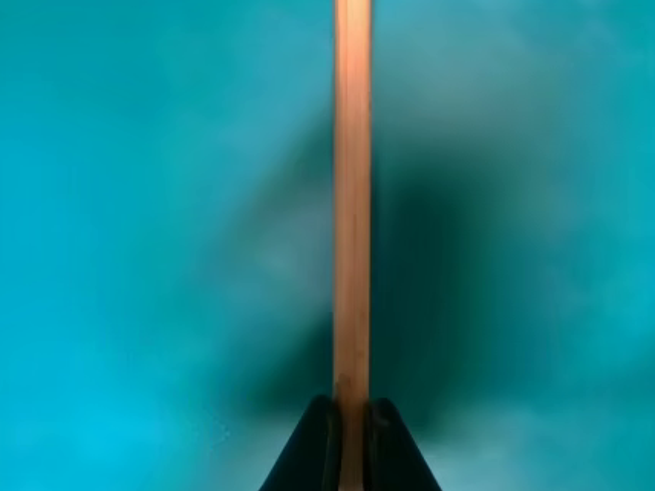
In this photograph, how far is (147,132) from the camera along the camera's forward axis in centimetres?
9.7

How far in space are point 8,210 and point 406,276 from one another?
0.082 m

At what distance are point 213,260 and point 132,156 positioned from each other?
0.026 metres

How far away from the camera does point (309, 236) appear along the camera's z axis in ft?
0.311

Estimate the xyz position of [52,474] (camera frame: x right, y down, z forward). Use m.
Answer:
(-0.060, 0.050, 0.110)

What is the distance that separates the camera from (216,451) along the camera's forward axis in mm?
103

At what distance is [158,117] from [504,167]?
2.58 inches

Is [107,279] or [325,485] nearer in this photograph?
[325,485]

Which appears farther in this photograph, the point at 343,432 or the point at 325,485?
the point at 343,432

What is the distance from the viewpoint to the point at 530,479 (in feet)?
0.310

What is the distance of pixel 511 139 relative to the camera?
8.8 cm

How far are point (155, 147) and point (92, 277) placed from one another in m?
0.029

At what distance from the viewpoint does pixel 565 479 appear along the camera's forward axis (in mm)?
93

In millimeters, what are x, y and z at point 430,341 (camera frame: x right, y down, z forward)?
(20, 18, 95)

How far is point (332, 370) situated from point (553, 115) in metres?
0.063

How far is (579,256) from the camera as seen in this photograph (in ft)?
0.289

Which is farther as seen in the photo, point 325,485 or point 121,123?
point 121,123

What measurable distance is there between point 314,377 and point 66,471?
0.196 feet

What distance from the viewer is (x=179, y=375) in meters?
0.102

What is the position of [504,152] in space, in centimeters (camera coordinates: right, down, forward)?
(3.2, -1.7, 8.8)

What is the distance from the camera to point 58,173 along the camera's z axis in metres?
0.101
